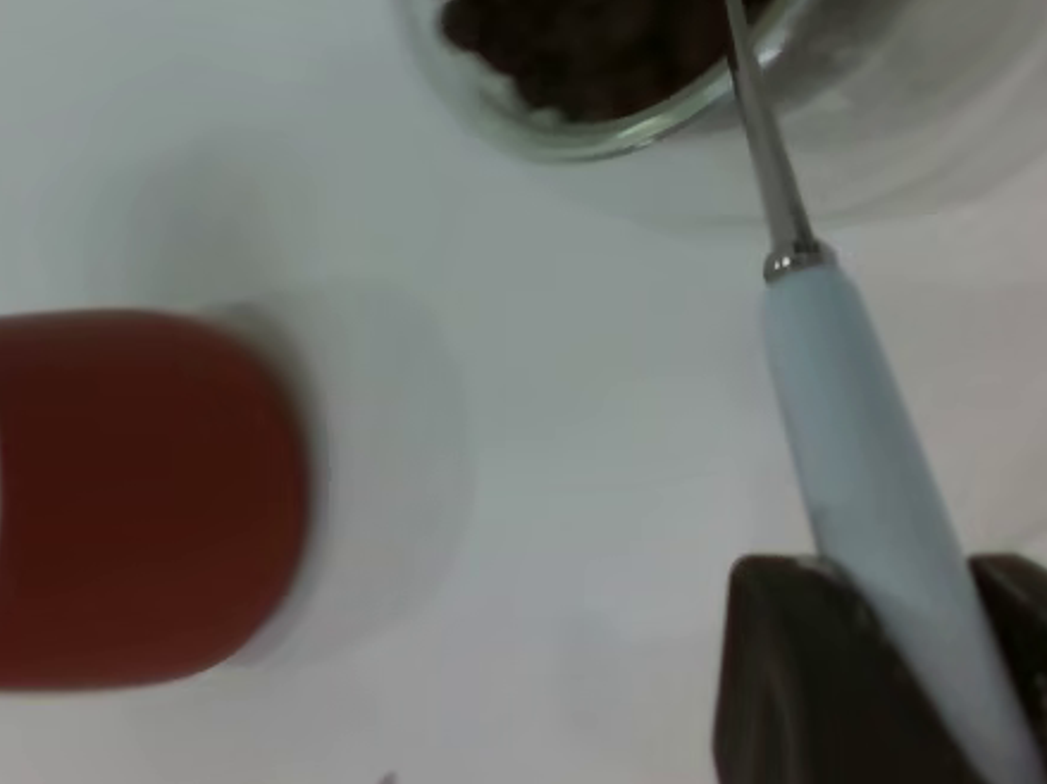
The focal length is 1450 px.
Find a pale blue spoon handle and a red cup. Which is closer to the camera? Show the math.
Pale blue spoon handle: pixel (881, 520), depth ≈ 11.7 cm
Red cup: pixel (79, 496), depth ≈ 31.4 cm
Compare the depths: 11.7 < 31.4
Closer: pale blue spoon handle
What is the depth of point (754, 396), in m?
0.270
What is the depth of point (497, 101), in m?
0.224
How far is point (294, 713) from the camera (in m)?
0.359
